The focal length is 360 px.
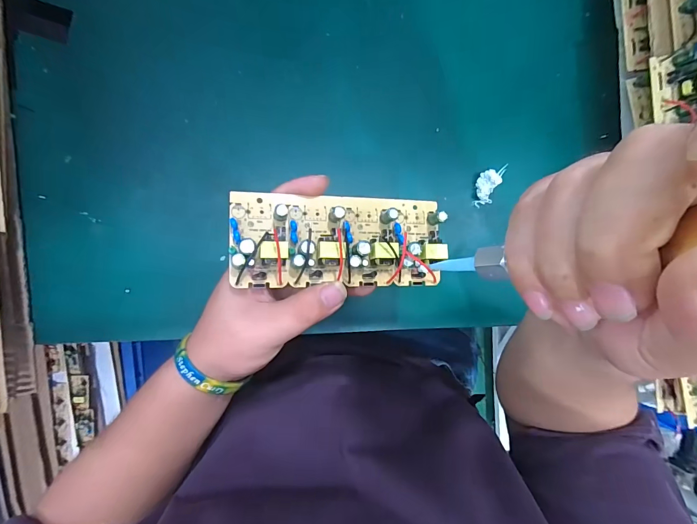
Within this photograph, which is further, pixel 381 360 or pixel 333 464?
pixel 381 360

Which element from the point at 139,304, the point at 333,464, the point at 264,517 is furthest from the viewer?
the point at 139,304

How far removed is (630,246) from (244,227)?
185 mm

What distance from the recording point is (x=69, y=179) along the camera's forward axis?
0.277 meters

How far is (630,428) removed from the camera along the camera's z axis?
0.280 meters

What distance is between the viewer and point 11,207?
0.264m

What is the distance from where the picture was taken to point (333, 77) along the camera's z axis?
29.5 cm

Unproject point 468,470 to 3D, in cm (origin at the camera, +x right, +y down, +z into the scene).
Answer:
(8.2, 14.3, 24.4)

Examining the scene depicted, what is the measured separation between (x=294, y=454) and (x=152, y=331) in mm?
156

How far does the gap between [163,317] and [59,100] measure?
0.607 ft

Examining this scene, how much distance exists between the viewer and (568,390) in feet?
0.828

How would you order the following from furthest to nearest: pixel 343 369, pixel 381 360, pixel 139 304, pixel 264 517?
pixel 381 360
pixel 343 369
pixel 139 304
pixel 264 517

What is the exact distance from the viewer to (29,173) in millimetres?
274

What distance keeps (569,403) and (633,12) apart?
30.1cm

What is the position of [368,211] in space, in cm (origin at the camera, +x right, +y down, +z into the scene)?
(1.4, -3.4, 23.8)

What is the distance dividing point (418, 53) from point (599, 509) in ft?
1.172

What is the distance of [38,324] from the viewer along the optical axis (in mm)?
280

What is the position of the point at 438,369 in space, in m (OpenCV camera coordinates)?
(0.102, 0.122, 0.405)

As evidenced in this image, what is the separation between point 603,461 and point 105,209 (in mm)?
422

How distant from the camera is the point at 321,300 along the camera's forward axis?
0.712 ft

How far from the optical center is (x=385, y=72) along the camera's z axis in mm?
300

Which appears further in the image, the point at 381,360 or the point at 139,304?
the point at 381,360
